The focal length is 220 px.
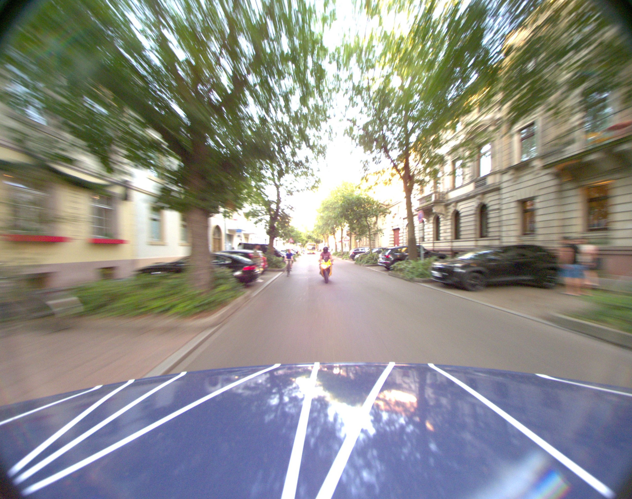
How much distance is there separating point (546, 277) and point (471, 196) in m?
9.07

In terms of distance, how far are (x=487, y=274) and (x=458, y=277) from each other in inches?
40.8

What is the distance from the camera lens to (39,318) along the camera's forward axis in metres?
3.66

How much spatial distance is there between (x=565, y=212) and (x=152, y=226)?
66.7ft

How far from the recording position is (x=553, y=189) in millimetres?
10003

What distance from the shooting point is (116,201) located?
9.91 m

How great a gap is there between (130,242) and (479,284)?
14848mm

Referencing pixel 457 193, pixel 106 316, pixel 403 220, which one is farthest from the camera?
pixel 403 220

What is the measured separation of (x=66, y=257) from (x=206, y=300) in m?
6.82

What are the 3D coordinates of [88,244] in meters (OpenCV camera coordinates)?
(-8.79, -0.29, 8.53)

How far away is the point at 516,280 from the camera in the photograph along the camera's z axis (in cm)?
752

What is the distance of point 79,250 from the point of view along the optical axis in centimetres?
828

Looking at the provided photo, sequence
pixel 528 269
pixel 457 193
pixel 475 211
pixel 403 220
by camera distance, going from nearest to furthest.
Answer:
1. pixel 528 269
2. pixel 475 211
3. pixel 457 193
4. pixel 403 220

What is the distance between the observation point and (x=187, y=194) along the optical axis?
4953 millimetres

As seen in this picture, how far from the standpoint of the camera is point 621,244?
7.93 meters

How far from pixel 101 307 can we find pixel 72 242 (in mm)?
5500

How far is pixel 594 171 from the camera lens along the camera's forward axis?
8.69 metres

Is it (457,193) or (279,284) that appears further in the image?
(457,193)

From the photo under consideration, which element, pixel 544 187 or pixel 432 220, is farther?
pixel 432 220

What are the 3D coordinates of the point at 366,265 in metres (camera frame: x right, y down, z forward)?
(4.15, 1.14, 18.62)

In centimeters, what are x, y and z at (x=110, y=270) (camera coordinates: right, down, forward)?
(-886, 77, 949)

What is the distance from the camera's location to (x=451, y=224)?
57.2 ft

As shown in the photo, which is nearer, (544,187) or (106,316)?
(106,316)
